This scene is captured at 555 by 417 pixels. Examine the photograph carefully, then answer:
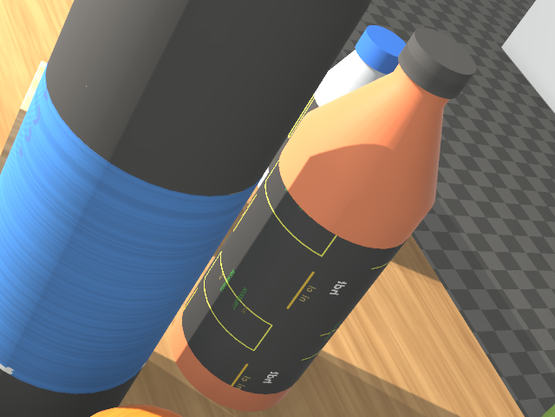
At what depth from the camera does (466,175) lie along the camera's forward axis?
2.396m

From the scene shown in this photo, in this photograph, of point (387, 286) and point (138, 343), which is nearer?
point (138, 343)

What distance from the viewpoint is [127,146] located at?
32.2 centimetres

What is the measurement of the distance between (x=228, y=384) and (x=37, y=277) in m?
0.145

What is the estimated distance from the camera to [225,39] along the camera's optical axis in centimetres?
29.5

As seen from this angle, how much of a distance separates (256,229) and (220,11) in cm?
16.7

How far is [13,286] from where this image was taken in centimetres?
37.0

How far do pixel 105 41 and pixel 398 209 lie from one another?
15.5cm

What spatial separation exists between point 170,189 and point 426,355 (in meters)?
0.305

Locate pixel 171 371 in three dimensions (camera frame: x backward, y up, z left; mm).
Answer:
(-488, -81, 53)

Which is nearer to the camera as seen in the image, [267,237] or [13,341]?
[13,341]

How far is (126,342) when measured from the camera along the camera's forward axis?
0.387 meters

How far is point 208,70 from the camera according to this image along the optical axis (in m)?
0.302

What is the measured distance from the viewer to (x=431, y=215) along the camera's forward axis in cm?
218.1

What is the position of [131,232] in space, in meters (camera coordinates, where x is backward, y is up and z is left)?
(-0.343, -0.008, 0.051)

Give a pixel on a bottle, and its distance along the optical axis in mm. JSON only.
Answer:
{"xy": [320, 229], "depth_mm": 419}

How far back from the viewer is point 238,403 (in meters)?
0.486
